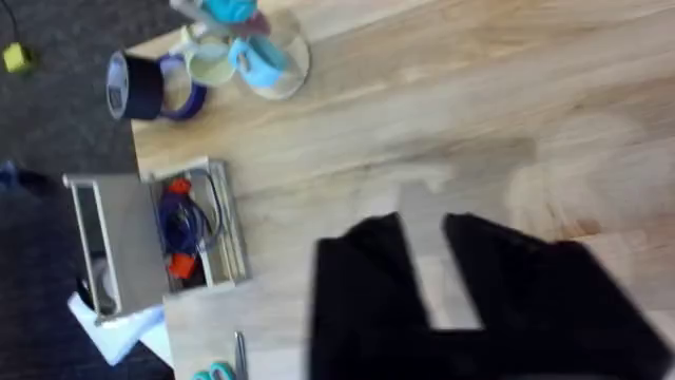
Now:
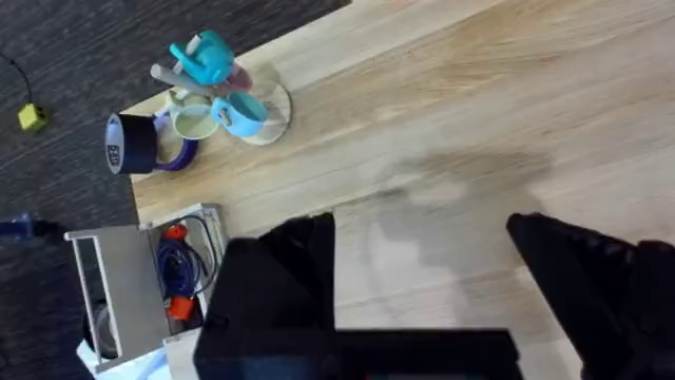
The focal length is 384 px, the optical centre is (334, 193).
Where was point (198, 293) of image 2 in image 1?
[201, 252]
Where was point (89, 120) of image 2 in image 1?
[80, 66]
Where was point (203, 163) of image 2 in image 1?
[210, 114]
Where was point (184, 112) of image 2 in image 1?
[199, 52]
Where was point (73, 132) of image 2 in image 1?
[62, 78]
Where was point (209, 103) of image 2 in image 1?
[227, 45]
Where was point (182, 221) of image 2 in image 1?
[187, 174]
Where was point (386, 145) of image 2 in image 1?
[409, 108]
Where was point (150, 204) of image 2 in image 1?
[151, 155]
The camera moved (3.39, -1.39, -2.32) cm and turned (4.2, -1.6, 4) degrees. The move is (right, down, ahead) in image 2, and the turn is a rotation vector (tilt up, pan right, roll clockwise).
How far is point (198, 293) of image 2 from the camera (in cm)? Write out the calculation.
Match in image 1: (201, 252)
Lens distortion: small
Corrected for the turn = (201, 252) rotated by (-4.2, 1.6, -4) degrees = (216, 289)
Parallax in x = 216 − 198 = 18 px
Pixels from centre = 216 − 334 = -118 px
Depth = (focal length × move right − pixels from centre × move ahead) / parallax = (384 × 3.39 − (-118) × (-2.32)) / 18 = (1301.76 − 273.76) / 18 = 1028 / 18 = 57.1 cm
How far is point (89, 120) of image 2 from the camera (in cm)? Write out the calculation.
Match in image 1: (80, 66)
Lens distortion: small
Corrected for the turn = (80, 66) rotated by (-4.2, 1.6, -4) degrees = (93, 115)
Parallax in y = 115 − 120 = -5 px, too small to triangulate
Depth by eye ≈ 190.8 cm
